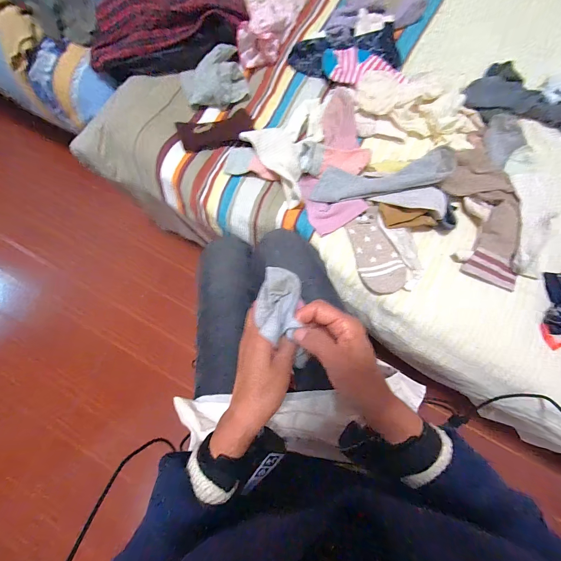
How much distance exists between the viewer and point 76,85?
22.46 inches

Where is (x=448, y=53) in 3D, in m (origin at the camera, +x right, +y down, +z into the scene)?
(0.313, -0.424, 0.532)

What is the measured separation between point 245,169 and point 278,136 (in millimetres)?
80

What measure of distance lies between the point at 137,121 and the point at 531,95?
676 millimetres

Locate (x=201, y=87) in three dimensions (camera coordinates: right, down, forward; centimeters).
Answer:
(-14.1, -34.5, 50.9)

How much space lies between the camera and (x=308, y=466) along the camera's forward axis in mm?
348

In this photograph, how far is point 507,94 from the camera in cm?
48.4

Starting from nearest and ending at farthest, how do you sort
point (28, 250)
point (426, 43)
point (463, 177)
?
1. point (463, 177)
2. point (426, 43)
3. point (28, 250)

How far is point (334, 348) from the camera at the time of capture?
0.27 meters

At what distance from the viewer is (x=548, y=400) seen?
1.411ft

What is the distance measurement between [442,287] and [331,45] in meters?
0.46

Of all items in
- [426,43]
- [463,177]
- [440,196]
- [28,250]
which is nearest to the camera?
[440,196]

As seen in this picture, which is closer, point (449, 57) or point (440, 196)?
point (440, 196)

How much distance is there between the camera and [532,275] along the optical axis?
46.1 centimetres

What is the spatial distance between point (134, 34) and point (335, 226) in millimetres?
463

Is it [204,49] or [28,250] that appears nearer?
[204,49]

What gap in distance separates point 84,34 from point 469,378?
983mm

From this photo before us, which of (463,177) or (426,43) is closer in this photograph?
(463,177)

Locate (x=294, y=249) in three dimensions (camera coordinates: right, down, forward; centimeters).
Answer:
(2.1, -4.6, 42.8)

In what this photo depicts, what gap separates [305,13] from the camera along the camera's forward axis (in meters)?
0.55

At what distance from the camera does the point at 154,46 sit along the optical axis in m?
0.49

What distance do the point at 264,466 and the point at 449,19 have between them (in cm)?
80.6

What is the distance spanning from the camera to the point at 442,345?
0.47m
